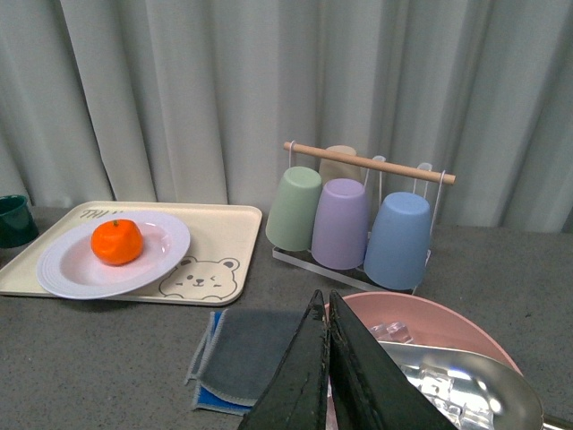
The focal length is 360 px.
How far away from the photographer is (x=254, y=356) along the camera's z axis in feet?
1.342

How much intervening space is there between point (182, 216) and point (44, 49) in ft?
1.153

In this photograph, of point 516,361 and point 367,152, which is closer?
point 516,361

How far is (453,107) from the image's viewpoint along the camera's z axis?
0.593 m

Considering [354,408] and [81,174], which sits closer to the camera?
[354,408]

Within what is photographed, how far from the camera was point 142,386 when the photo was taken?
0.392 meters

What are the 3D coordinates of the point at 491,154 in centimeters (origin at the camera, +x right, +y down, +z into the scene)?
(36.5, -11.5, 63.0)

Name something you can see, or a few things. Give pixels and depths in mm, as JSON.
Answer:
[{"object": "pink bowl", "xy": [430, 327], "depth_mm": 368}]

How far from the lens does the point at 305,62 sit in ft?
1.876

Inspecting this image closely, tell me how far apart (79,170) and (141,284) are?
354 millimetres

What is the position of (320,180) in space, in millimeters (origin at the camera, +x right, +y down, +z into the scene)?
(45, -52, 483)

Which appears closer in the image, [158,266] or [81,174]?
[158,266]

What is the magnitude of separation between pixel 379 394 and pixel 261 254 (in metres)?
0.541

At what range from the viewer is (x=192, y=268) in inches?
22.33

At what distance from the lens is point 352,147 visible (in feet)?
2.095

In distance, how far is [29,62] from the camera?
1.889ft

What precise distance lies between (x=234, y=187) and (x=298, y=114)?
0.200 m

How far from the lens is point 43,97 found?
60.9 centimetres
